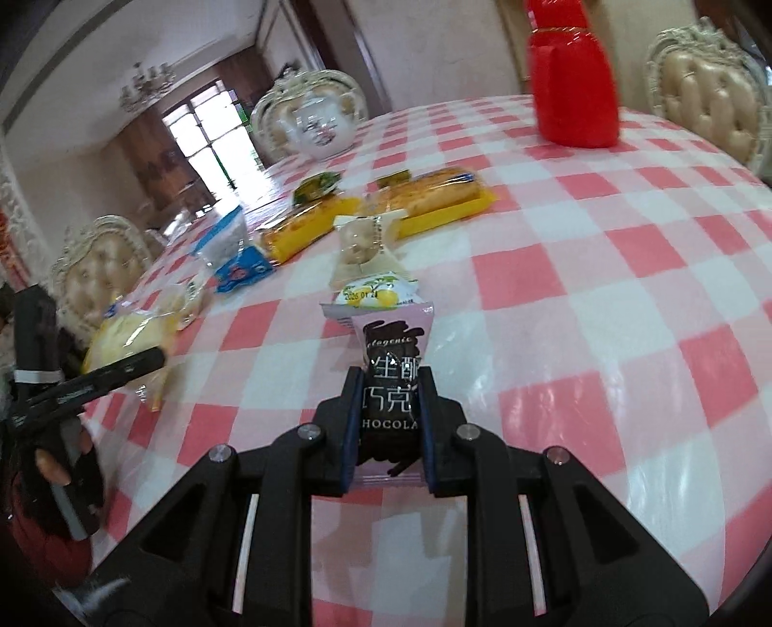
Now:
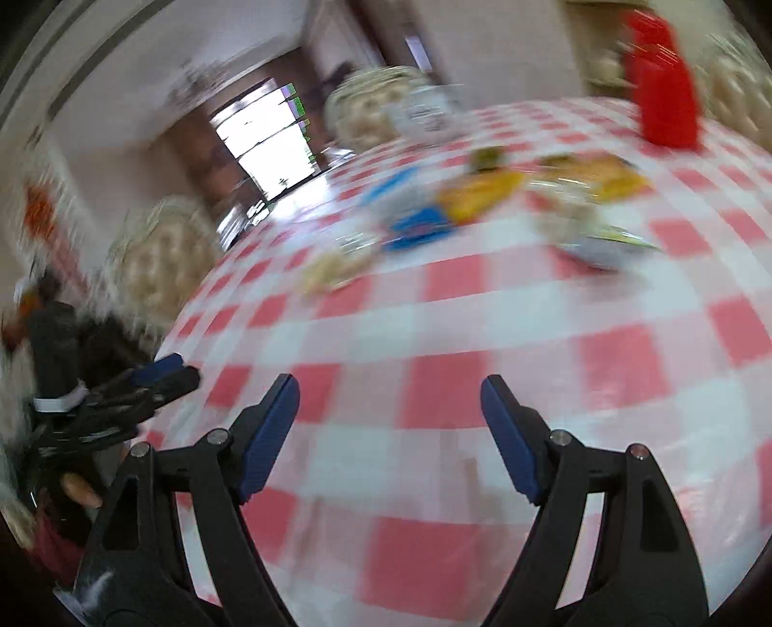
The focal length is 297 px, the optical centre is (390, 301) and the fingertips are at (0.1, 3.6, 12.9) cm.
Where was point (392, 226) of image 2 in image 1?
[218, 270]
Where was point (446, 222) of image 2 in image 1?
[265, 262]
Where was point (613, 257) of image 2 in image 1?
[349, 318]
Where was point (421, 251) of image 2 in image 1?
[239, 294]
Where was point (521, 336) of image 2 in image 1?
[260, 399]
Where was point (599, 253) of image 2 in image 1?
[341, 312]
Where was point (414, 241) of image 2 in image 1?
[237, 284]
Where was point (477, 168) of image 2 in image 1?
[305, 200]
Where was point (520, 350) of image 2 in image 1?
[255, 413]
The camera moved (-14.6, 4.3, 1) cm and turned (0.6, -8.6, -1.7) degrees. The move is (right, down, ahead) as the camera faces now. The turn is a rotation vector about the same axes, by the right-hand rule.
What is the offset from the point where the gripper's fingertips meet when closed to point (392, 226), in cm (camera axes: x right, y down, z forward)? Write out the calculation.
Same point in image 1: (218, 270)
Lens distortion: too large to triangulate
Depth ≈ 29.0 cm
Right of the camera = (x - centre x) · depth / focal length = (392 - 390) · 29.0 / 297 = 0.2 cm
Down from the camera = (y - centre y) · depth / focal length = (226 - 301) · 29.0 / 297 = -7.3 cm
From the fingertips = (right, down, depth) - fingertips = (0.2, -7.3, 29.0) - (0.1, 3.6, 12.9) = (0.1, -10.9, 16.1) cm
Is that point where the fingertips would close? no
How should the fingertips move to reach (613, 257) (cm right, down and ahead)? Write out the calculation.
Same point in image 1: (349, 318)
Lens distortion: too large to triangulate
Depth ≈ 16.3 cm
Right of the camera ≈ 15.6 cm
Down from the camera ≈ -3.0 cm
From the fingertips = (right, down, depth) - fingertips = (15.6, -3.0, 16.3) - (0.1, 3.6, 12.9) = (15.5, -6.6, 3.4) cm
Is that point where the fingertips would close? no
